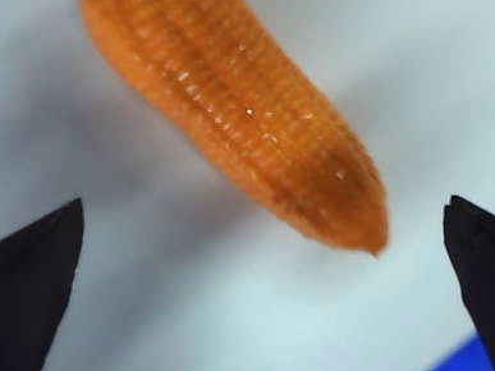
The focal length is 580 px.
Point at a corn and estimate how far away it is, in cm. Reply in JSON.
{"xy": [232, 91], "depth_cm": 18.5}
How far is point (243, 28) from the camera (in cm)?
19.2
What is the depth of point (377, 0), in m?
0.24
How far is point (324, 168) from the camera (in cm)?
18.8
